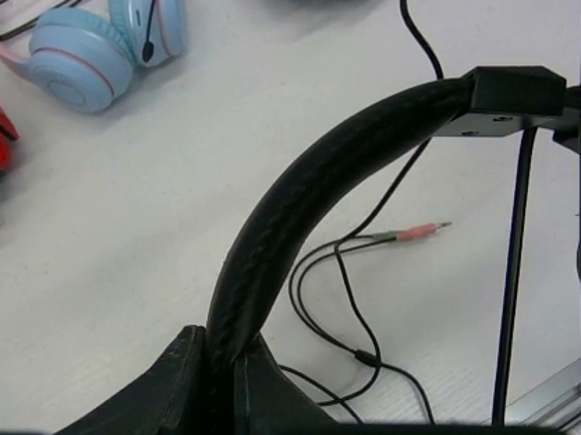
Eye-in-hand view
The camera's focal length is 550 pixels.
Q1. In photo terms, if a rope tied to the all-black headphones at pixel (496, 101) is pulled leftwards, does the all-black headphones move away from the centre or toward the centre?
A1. toward the centre

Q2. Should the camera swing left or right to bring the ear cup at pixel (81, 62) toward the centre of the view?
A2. left

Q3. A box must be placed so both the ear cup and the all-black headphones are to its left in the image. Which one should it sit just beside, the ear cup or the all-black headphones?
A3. the all-black headphones

